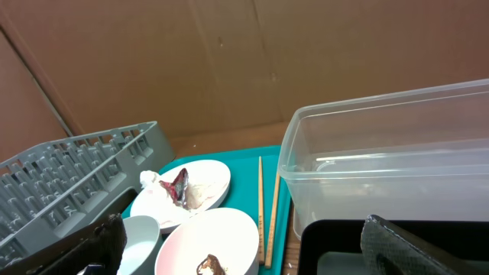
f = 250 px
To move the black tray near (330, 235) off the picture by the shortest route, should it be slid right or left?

Right

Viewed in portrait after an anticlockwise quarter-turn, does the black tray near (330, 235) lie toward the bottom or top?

Top

